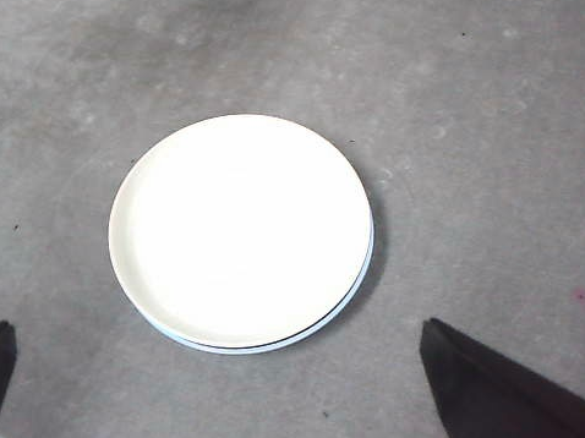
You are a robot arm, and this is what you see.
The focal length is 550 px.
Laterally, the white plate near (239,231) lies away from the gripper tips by 2 centimeters right.
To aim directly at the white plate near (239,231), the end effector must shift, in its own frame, down.
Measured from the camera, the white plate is 45 centimeters away.
